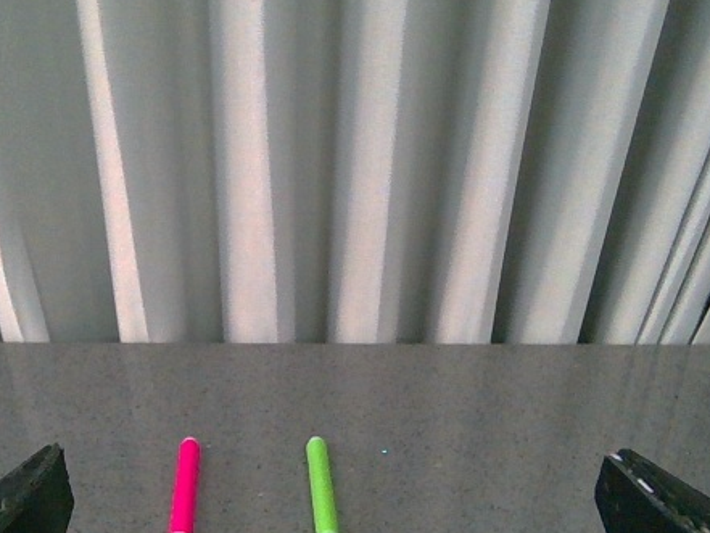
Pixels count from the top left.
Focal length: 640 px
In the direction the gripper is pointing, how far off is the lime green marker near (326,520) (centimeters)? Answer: The approach-axis offset between the TCP and the lime green marker near (326,520) is 23.4 cm.
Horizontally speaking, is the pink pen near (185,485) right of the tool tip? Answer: No
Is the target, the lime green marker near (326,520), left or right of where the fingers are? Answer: With the gripper as reference, the lime green marker near (326,520) sits to the right.
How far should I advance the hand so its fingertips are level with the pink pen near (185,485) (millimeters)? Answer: The approach-axis offset between the TCP and the pink pen near (185,485) is 268 mm.
